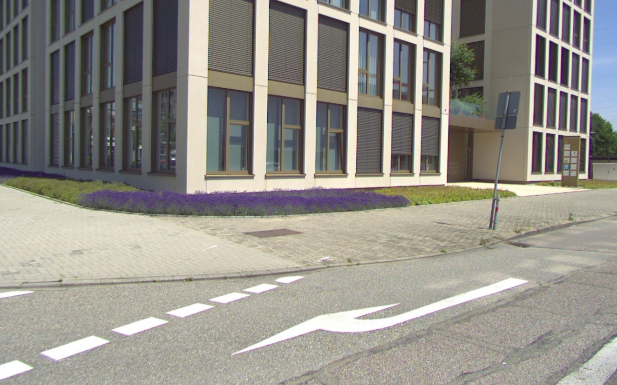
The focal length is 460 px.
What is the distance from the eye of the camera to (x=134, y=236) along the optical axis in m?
9.00

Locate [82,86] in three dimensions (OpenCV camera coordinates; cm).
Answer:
(-1158, -524, 2248)

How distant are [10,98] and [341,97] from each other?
2749 centimetres

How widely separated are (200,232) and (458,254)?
5.17 metres

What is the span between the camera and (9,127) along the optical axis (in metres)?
33.3

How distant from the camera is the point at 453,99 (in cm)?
3316

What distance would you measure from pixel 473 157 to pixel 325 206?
27815 mm

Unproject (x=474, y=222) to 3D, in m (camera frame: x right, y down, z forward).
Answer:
(4.49, 0.79, 13.21)

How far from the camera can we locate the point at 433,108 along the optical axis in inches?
1016

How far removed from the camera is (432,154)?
26373mm

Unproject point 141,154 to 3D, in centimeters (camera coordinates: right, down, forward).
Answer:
(-647, -141, 1728)

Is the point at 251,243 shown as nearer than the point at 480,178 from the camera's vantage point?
Yes

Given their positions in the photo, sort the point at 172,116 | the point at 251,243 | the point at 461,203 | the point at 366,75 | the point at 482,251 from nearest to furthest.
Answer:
the point at 251,243 → the point at 482,251 → the point at 172,116 → the point at 461,203 → the point at 366,75

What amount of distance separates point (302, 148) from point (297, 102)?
190 cm

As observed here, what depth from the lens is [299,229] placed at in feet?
35.1

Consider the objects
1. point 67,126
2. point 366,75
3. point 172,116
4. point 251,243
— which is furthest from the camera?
point 67,126

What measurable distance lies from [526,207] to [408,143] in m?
7.52

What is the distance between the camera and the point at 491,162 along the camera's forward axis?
37.5 m

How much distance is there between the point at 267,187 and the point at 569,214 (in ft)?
34.3

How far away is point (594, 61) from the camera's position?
44.9 metres

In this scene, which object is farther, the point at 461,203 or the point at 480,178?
the point at 480,178

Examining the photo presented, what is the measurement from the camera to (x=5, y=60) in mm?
34701

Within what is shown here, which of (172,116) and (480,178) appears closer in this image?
(172,116)
